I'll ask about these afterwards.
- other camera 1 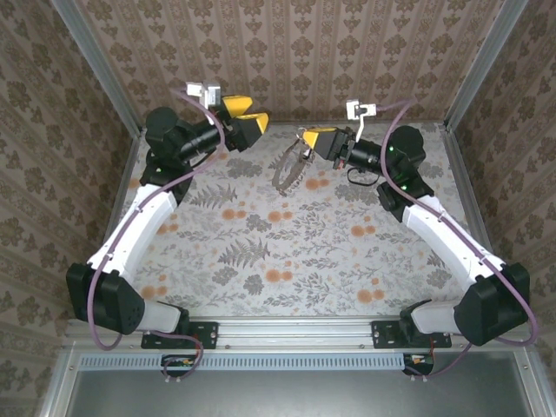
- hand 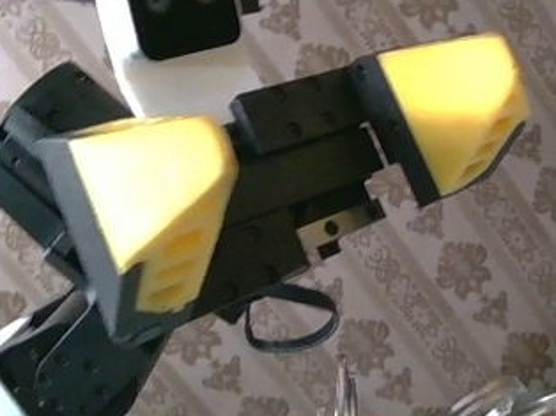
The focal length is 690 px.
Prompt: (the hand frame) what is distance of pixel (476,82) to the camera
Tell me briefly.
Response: About 21.7 centimetres from the camera.

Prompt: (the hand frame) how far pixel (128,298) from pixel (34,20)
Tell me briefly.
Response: 59.4 centimetres or so.

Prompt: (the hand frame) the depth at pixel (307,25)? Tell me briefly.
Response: I'd say 72.3 centimetres.

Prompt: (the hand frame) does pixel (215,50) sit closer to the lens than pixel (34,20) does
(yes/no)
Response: Yes

